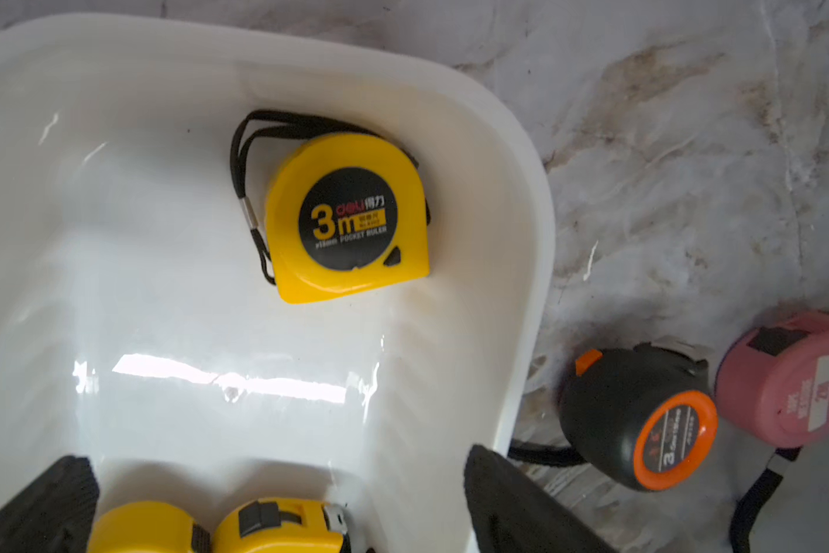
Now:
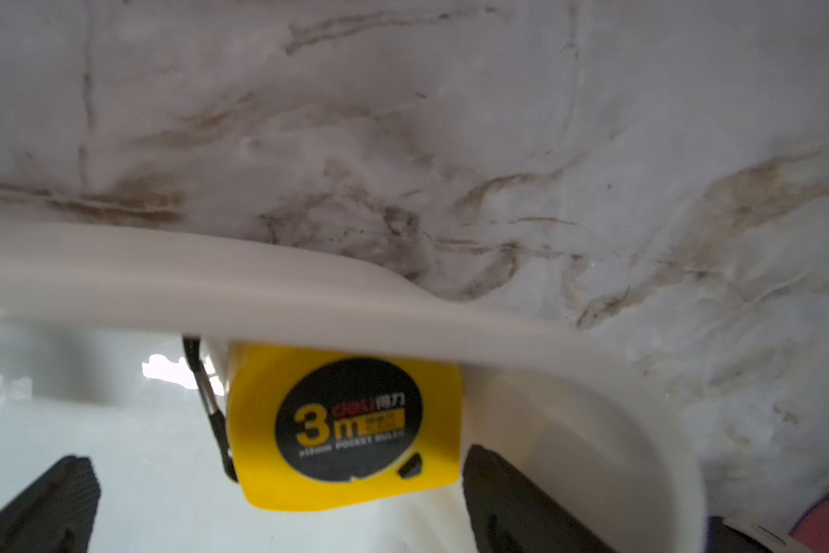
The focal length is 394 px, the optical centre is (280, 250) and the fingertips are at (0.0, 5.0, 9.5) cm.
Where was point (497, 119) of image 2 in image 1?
[442, 23]
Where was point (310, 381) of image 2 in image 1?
[320, 186]
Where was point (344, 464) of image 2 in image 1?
[347, 256]
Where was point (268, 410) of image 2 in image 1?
[293, 210]
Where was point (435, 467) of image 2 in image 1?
[410, 258]
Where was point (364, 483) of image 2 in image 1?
[362, 272]
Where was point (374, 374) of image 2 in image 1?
[362, 180]
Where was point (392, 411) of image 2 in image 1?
[376, 210]
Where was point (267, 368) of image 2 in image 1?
[291, 178]
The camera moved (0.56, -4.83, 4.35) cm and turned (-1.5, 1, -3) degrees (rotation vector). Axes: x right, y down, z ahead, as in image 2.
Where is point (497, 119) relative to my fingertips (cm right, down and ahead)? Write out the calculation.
Same point in image 1: (442, 23)
Lens distortion: small, but non-square pixels can throw off triangulation
Estimated depth ≈ 10.4 cm
Right of the camera ≈ 5.7 cm
Down from the camera ≈ -3.3 cm
From the fingertips = (right, down, depth) − fingertips = (5.7, -3.3, 10.4) − (0.0, 5.0, 9.5) = (5.7, -8.3, 0.9) cm
Between the fingers? no
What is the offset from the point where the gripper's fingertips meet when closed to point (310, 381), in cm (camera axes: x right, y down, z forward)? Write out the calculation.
Same point in image 1: (320, 186)
Lens distortion: small
Without the rotation = (320, 186) rotated by (1.5, -1, 3) degrees = (317, 177)
Parallax in y = 177 − 381 = -204 px
Pixels from centre = 177 − 250 = -73 px
Depth = (focal length × move down − pixels from centre × move ahead) / parallax = (394 × (-4.83) − (-73) × 4.35) / (-204) = (-1903.02 − (-317.55)) / (-204) = -1585.47 / (-204) = 7.8 cm
Right of the camera ≈ 0.6 cm
Down from the camera ≈ 2.4 cm
From the fingertips = (right, down, depth) − fingertips = (0.6, 2.4, 7.8) − (0.0, 5.0, 9.5) = (0.6, -2.6, -1.7) cm
Between the fingers? no
